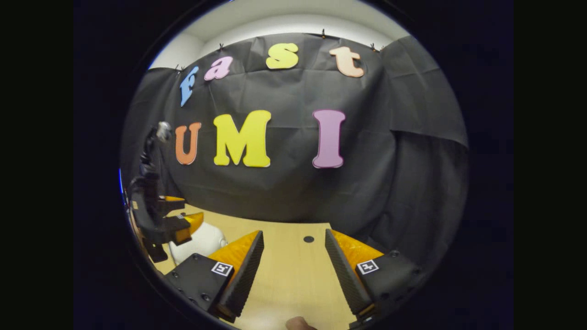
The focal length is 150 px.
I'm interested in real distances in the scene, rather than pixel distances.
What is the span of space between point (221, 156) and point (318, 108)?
1.789 ft

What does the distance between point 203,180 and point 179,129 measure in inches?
15.04

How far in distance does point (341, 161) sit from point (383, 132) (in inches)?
12.39

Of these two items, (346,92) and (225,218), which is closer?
(346,92)

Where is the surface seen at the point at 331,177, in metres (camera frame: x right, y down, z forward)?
(0.198, -0.008, 0.705)

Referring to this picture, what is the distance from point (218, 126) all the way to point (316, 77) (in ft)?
1.868

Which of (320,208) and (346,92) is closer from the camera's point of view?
(346,92)

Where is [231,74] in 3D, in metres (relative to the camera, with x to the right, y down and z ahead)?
(-0.322, -0.654, 0.593)

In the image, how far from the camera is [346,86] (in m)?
0.574

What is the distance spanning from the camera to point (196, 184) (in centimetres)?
76.5

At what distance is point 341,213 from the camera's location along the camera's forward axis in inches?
30.12

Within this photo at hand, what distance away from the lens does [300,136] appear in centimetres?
64.0

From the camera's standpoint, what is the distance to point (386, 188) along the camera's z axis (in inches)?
28.58

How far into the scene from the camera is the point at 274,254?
561 mm

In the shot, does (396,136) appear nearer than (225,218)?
Yes

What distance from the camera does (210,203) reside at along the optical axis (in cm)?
81.1

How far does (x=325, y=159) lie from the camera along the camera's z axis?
66.3cm

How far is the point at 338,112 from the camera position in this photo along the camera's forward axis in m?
0.606

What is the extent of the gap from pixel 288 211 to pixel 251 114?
1.929 ft

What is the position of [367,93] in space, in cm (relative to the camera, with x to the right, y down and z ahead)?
(39.4, -49.6, 57.8)

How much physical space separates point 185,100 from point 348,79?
0.932 metres
